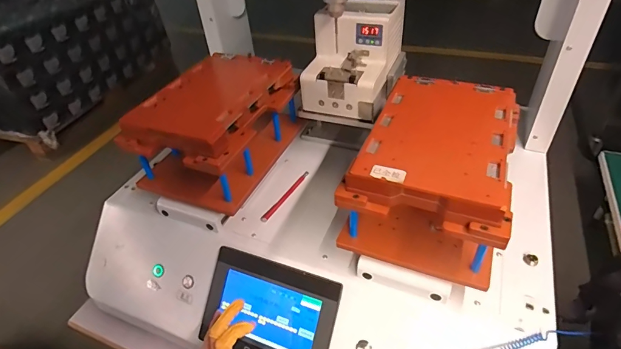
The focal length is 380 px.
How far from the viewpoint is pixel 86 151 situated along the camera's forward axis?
6.425 feet

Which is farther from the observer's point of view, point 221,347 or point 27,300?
point 27,300

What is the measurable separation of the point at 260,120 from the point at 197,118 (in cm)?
12.6

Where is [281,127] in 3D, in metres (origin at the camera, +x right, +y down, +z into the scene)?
(-0.054, -0.087, 0.690)

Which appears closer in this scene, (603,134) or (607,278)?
(607,278)

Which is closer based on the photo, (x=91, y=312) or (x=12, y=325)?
(x=91, y=312)

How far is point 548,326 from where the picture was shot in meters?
0.448

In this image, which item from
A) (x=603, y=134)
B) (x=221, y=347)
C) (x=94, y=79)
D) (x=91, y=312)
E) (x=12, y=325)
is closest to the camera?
(x=221, y=347)

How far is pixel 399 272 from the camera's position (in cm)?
49.3

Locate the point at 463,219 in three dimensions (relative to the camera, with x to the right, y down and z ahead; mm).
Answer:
(163, 48, 400)

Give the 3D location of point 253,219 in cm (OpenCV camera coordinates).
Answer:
(-9.4, 7.4, 61.2)

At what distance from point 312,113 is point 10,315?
155.8cm

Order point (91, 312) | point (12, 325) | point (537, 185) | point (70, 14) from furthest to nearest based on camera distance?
point (70, 14), point (12, 325), point (91, 312), point (537, 185)

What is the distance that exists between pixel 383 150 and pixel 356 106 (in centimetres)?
18.8

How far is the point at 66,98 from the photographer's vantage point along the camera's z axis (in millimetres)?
1959

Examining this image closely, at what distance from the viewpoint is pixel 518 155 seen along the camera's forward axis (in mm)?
686

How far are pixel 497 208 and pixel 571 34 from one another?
1.196 ft

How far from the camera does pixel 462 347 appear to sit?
462 mm

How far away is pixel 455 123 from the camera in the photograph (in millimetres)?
486

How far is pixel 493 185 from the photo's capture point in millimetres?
397

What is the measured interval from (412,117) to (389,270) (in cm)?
20.7

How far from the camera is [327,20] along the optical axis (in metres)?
0.635

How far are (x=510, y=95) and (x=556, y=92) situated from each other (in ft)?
0.487
